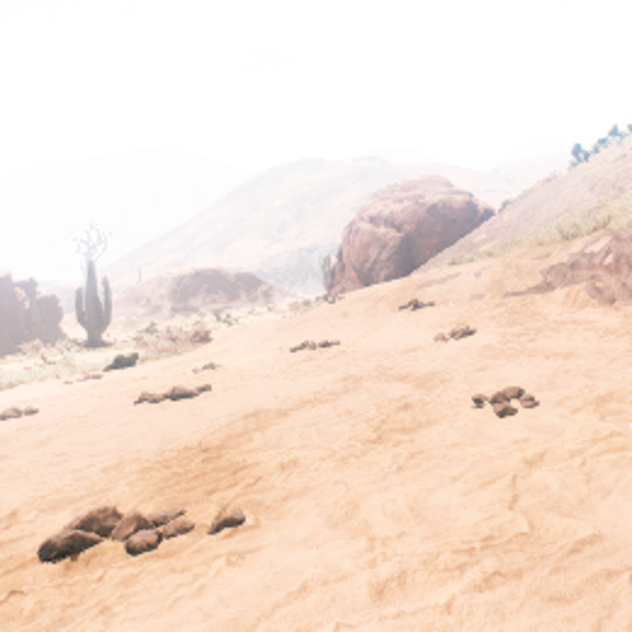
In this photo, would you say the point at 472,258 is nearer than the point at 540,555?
No

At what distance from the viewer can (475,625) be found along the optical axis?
2183mm

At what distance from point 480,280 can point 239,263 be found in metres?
66.7

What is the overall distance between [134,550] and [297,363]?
20.4 ft

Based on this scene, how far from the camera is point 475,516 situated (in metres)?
2.99

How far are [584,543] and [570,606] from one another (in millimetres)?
441

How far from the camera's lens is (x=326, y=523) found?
131 inches

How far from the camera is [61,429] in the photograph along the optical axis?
7501 mm

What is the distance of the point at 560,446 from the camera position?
3.81 metres

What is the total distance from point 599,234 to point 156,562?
378 inches

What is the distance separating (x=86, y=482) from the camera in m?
4.91

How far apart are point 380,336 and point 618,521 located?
25.1 feet

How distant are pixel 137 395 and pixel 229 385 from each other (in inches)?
54.1

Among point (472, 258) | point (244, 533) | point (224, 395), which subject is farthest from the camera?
point (472, 258)

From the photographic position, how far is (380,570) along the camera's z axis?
2.62 m

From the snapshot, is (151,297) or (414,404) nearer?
(414,404)

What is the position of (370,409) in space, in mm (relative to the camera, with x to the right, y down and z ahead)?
(412, 619, 5785)

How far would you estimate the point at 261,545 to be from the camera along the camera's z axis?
10.5 ft

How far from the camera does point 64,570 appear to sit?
10.9ft

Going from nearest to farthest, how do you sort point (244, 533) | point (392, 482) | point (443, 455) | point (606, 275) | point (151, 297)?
point (244, 533) → point (392, 482) → point (443, 455) → point (606, 275) → point (151, 297)

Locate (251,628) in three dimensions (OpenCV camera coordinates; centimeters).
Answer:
(-17, 86, 244)

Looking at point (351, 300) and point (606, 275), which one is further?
point (351, 300)

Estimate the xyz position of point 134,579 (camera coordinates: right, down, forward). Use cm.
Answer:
(-63, 89, 304)
